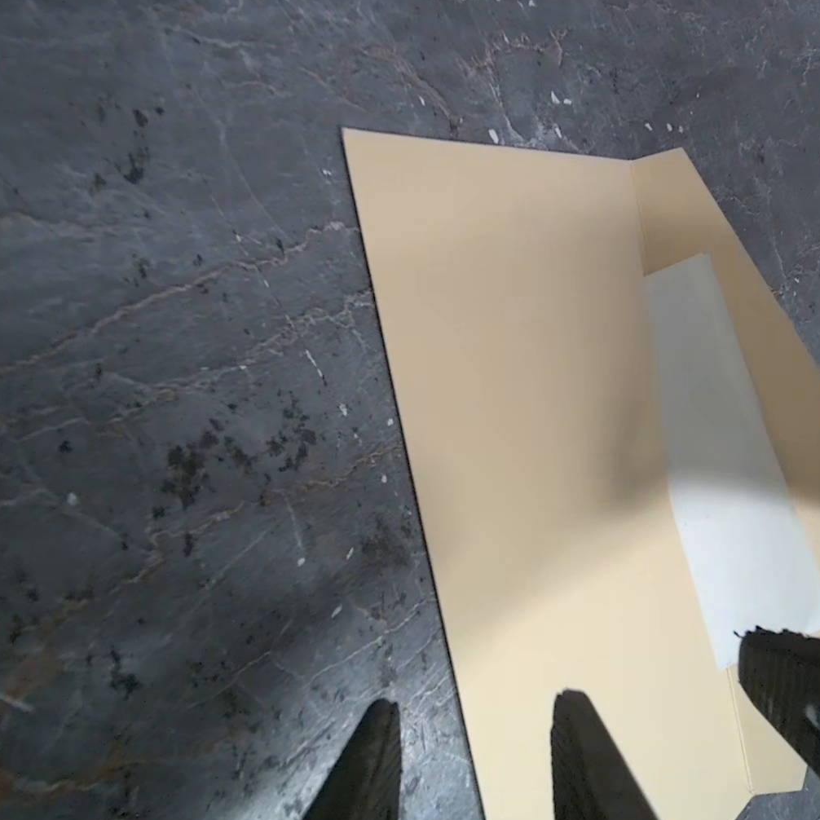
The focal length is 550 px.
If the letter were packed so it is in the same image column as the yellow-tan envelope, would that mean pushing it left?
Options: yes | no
yes
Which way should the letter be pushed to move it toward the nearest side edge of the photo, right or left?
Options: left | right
right
